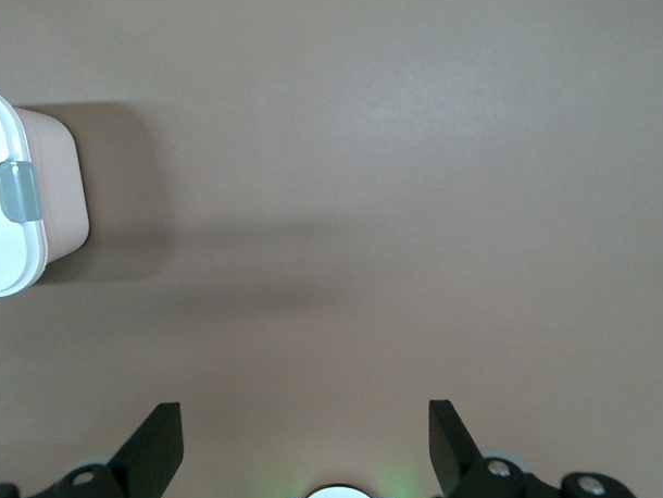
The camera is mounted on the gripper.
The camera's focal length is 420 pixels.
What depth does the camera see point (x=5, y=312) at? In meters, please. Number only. 0.657
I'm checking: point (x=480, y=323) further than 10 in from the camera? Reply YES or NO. YES
